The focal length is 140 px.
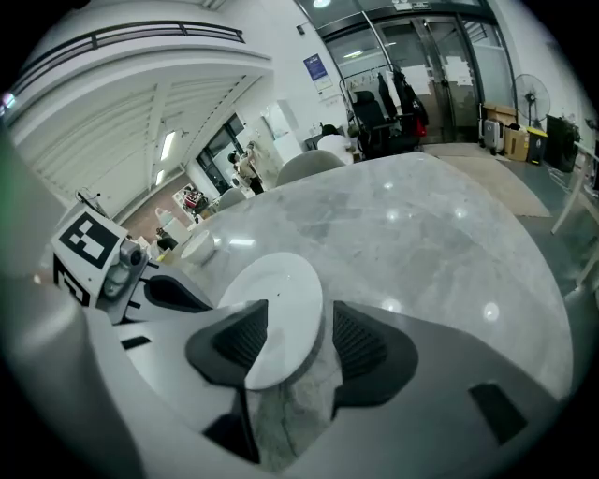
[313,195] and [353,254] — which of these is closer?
[353,254]

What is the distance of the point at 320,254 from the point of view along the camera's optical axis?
18.7 cm

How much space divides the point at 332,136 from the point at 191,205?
4.16 meters

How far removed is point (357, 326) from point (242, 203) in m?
0.63

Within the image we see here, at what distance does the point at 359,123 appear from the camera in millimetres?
2026

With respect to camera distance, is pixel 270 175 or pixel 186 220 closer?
pixel 270 175

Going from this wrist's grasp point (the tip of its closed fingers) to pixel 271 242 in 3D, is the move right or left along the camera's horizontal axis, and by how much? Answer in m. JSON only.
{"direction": "left", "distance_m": 0.044}

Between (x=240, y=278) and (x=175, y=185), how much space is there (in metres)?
5.93

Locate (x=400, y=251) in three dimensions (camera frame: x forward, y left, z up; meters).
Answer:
(0.136, -0.112, -0.020)

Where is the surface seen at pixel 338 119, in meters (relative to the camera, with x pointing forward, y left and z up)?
(2.125, -0.724, 2.097)

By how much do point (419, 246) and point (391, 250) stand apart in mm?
33

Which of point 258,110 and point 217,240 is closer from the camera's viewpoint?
point 217,240

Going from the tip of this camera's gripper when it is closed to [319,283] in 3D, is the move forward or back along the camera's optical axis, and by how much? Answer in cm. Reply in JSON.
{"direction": "forward", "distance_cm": 3.6}

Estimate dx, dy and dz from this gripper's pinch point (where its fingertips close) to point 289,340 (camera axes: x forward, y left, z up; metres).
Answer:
(0.005, 0.002, -0.046)

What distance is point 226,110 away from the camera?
2.75 metres

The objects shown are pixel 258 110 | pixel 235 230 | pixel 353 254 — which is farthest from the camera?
pixel 258 110

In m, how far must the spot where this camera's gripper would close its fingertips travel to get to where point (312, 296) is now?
0.04

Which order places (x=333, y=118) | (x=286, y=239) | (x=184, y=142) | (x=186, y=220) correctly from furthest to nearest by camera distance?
1. (x=186, y=220)
2. (x=184, y=142)
3. (x=333, y=118)
4. (x=286, y=239)

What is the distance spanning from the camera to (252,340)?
7.3cm

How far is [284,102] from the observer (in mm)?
2180

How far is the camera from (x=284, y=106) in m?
2.19

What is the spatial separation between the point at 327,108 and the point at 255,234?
2940mm

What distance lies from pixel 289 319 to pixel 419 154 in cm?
45.7

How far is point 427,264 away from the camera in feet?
0.36

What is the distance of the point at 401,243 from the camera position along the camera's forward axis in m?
0.14

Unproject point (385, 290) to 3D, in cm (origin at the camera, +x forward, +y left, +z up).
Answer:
(11.6, -8.2, -5.4)

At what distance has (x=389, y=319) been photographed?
0.06 metres
